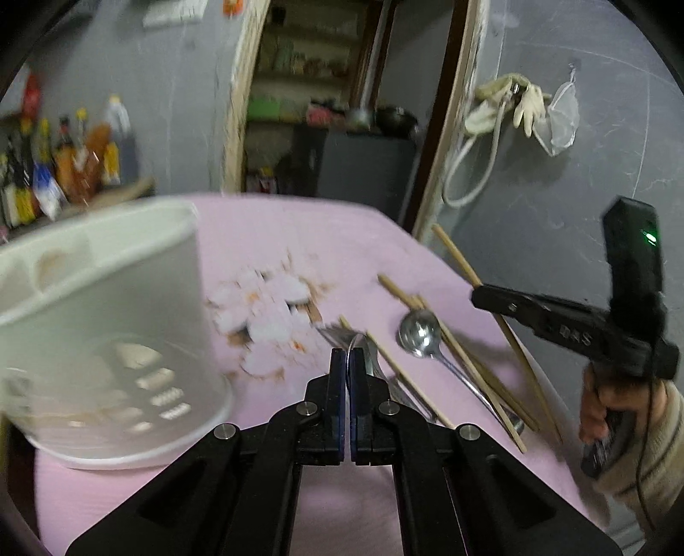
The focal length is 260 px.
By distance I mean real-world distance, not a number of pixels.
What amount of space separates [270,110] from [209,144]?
3.950ft

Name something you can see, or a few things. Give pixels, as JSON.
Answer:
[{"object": "white utensil holder", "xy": [107, 317]}]

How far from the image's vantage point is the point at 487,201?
0.810 m

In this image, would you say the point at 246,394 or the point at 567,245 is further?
the point at 567,245

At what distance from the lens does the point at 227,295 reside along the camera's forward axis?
9.39 inches

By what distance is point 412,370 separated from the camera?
211 mm

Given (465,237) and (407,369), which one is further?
(465,237)

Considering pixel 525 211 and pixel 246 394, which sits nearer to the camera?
pixel 246 394

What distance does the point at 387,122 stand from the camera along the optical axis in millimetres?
1096

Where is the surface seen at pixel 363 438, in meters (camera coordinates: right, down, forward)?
(0.006, 0.045, 0.070)

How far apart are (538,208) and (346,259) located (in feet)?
2.258

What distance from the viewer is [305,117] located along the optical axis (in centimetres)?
159.2

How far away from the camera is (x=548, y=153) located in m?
0.496

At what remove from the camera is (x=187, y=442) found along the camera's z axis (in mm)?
108

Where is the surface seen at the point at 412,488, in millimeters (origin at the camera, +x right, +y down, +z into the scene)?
(16, 46, 47)

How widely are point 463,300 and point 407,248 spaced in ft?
0.423

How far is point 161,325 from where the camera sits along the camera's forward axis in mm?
77

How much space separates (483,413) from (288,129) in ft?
6.674
